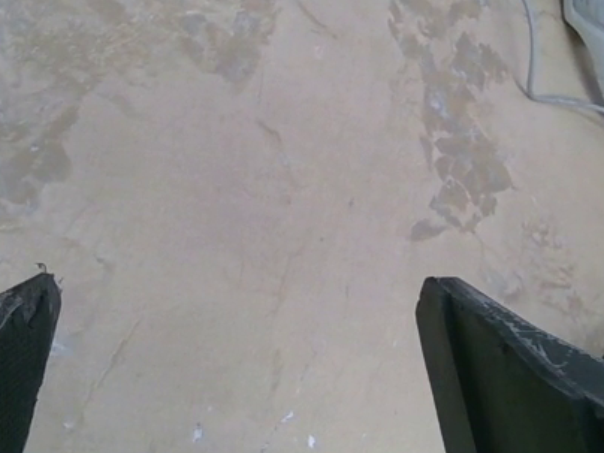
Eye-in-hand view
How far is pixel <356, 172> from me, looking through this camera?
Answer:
39.4 centimetres
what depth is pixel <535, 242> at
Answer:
49.7 centimetres
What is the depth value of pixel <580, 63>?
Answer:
55.4 centimetres
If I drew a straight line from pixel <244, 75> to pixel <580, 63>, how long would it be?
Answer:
34.7 centimetres
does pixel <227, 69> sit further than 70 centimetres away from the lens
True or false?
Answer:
false
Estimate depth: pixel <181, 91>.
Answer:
32.6 centimetres
